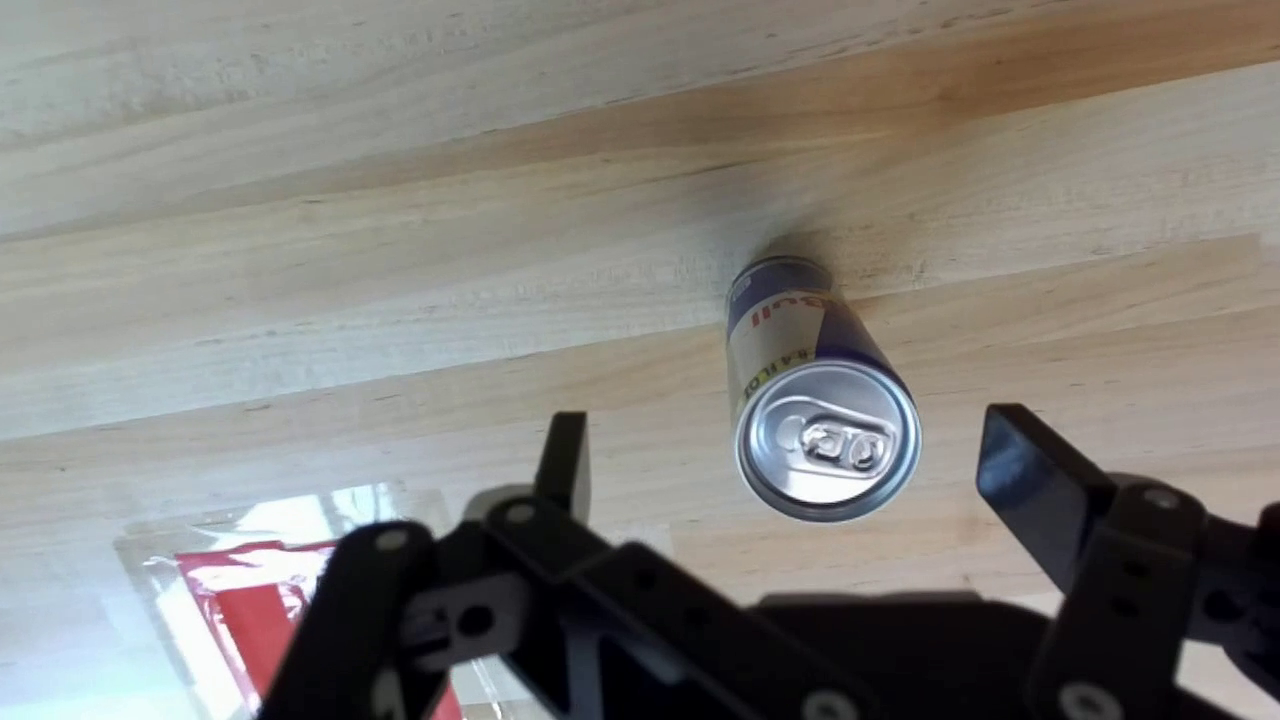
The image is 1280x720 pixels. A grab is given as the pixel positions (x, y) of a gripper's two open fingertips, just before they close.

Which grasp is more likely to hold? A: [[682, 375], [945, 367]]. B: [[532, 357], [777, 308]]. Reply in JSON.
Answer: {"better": "A", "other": "finger_hits_object"}

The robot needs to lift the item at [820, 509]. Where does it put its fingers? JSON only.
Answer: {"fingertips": [[701, 434], [926, 362]]}

